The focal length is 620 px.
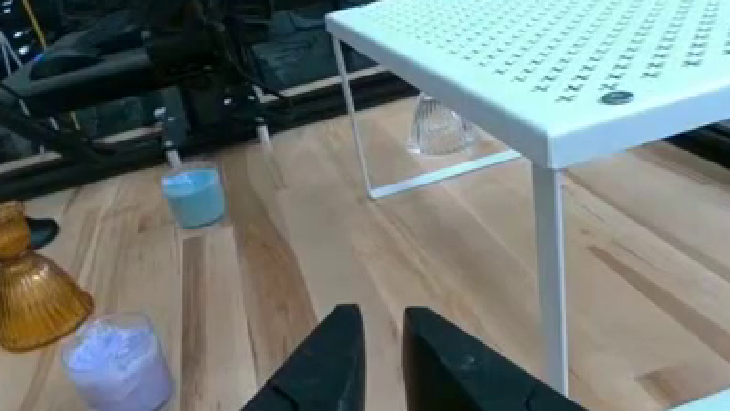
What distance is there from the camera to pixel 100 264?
1.692ft

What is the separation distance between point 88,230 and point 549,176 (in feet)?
1.67

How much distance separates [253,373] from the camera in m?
0.35

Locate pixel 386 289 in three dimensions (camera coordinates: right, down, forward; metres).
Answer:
(0.014, 0.056, 0.407)

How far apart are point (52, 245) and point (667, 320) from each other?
518 millimetres

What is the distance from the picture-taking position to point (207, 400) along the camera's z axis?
1.111ft

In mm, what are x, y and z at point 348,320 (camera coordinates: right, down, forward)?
(-3, 18, 97)

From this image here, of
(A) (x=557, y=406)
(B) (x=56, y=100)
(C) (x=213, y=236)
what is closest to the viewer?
(A) (x=557, y=406)

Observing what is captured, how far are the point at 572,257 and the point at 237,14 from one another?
359mm

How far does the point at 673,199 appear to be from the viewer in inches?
17.48

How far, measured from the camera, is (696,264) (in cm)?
37.3

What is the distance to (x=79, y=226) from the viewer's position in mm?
599

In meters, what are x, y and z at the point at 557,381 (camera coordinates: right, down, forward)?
(0.072, 0.066, 0.233)

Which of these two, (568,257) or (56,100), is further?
(56,100)

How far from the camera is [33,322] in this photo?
41.9cm

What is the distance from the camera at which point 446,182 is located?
53.1 cm

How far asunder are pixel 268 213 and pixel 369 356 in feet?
0.76

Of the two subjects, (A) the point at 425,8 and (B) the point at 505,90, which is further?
(A) the point at 425,8

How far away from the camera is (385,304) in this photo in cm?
39.2

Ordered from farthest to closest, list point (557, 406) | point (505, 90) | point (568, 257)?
point (568, 257) → point (505, 90) → point (557, 406)

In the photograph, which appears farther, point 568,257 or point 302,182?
point 302,182

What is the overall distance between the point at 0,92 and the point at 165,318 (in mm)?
424

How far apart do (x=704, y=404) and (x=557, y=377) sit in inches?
3.85
